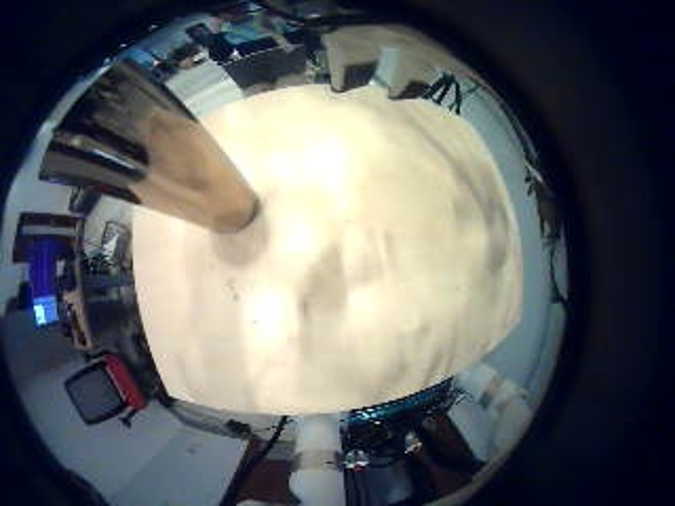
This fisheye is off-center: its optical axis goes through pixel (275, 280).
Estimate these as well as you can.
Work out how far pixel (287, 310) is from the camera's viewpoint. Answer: 0.256 m.
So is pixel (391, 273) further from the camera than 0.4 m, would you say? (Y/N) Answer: N.
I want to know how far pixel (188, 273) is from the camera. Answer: 0.288 m.
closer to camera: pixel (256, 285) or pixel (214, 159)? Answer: Pixel (214, 159).
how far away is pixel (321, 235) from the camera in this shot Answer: 0.238 m.
